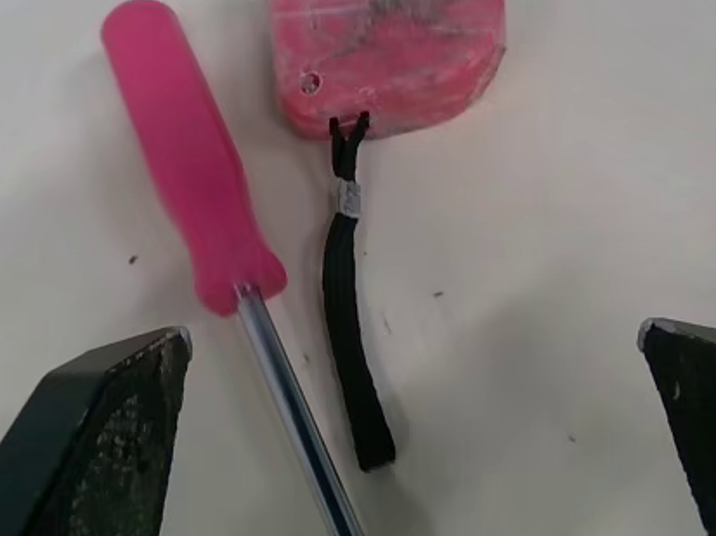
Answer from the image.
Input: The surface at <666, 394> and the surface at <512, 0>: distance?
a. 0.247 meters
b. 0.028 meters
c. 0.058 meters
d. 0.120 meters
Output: d
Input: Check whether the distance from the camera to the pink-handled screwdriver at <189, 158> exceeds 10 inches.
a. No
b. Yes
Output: a
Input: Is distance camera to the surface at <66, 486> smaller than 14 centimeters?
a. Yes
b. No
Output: a
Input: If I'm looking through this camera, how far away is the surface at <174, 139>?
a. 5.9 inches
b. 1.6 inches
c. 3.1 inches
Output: a
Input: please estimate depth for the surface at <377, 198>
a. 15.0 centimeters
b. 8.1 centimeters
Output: a
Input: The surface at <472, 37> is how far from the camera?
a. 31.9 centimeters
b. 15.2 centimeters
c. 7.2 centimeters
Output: b
